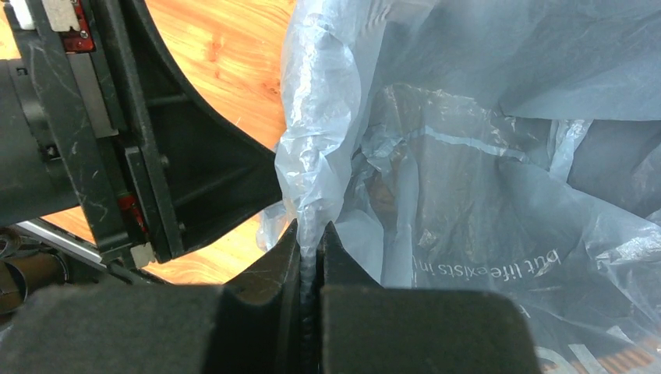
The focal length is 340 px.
Q: For this image, determine the depth of the spot at pixel (527, 53). I need it in inches. Answer in a sentence.
A: Relative to the camera, the spot at pixel (527, 53) sits at a depth of 10.2 in.
Q: How much further from the camera does the spot at pixel (644, 77) appear to be than the spot at pixel (267, 157), in inches? Answer in a sentence.
A: Along the optical axis, the spot at pixel (644, 77) is offset behind the spot at pixel (267, 157) by 3.0 in.
Q: Identify whichever of the spot at pixel (165, 148) and the spot at pixel (333, 350) lies farther from the camera. Answer in a sentence.
A: Looking at the spot at pixel (165, 148) and the spot at pixel (333, 350), the one further back is the spot at pixel (165, 148).
Q: What distance is the spot at pixel (427, 224) from the camera at, in inches? Answer in a sentence.
A: The distance between the lens and the spot at pixel (427, 224) is 13.2 in.
